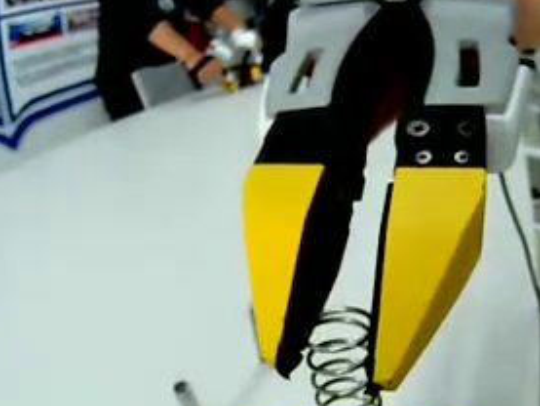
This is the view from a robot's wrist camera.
* **the surface at (149, 182) z-depth (m):** 0.72
* **estimated 3D distance, the surface at (51, 38) to the surface at (149, 182) (m):** 1.95
* **depth to the surface at (176, 231) (m):** 0.54
* **measured distance the surface at (176, 231) to the surface at (75, 43) (m):** 2.23
